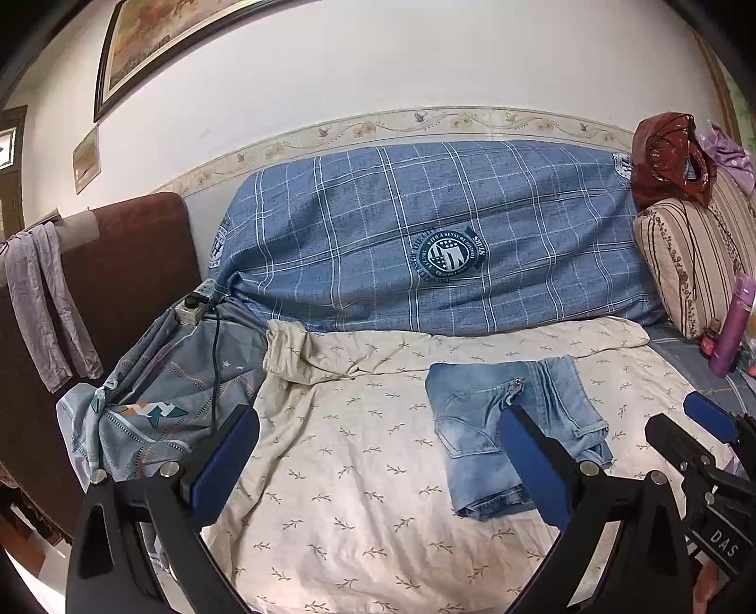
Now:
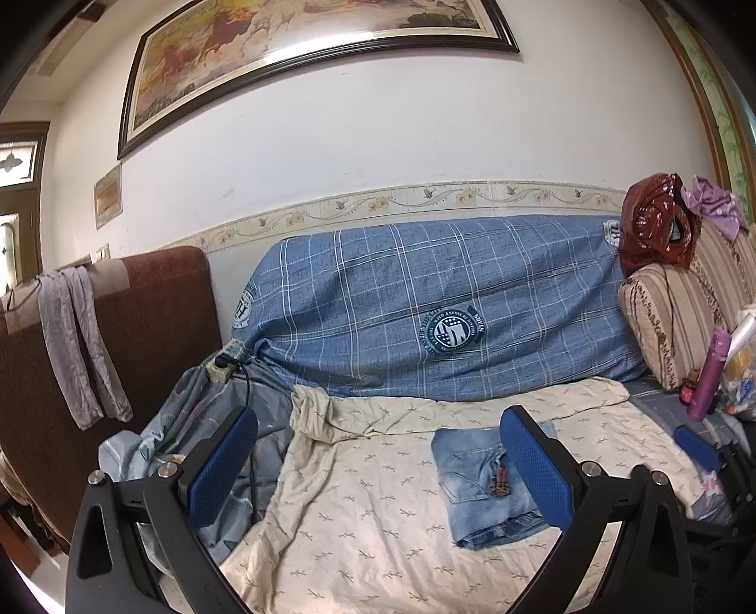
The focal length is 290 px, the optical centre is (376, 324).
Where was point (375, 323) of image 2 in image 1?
[359, 247]
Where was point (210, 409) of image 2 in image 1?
[174, 353]
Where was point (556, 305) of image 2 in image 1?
[566, 232]
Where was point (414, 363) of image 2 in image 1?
[404, 291]
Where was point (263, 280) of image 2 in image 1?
[237, 210]
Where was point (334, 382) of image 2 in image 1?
[314, 316]
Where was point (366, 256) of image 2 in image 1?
[348, 175]
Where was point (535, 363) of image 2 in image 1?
[544, 295]
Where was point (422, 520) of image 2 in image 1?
[414, 479]
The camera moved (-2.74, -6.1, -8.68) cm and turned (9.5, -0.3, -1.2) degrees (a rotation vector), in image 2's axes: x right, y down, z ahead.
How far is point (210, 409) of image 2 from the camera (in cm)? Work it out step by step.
Same point in image 1: (174, 353)
Lens distortion: too large to triangulate
Depth ≈ 51.6 cm
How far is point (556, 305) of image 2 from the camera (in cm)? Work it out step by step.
Same point in image 1: (566, 232)
Lens distortion: too large to triangulate
Depth ≈ 63.5 cm
